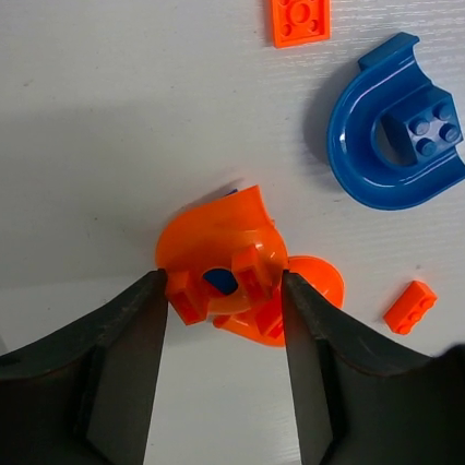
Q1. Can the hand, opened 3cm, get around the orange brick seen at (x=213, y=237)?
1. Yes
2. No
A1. 2.

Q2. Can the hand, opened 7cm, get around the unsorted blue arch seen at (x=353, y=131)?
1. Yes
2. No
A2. 1.

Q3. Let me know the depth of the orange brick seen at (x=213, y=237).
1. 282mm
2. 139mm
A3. 2.

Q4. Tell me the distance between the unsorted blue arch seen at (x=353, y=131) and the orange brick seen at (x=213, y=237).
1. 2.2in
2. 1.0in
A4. 1.

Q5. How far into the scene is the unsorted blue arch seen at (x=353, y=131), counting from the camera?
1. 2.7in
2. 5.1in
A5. 2.

